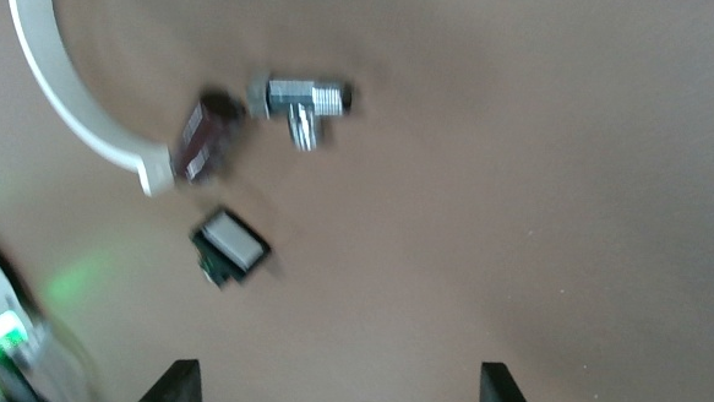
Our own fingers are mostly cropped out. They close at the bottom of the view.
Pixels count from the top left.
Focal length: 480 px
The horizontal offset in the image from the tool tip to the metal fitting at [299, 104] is 2.9 centimeters left.
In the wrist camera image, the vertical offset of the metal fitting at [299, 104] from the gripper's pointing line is 11.0 centimeters up.
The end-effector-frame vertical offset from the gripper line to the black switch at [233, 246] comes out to 2.0 centimeters up.
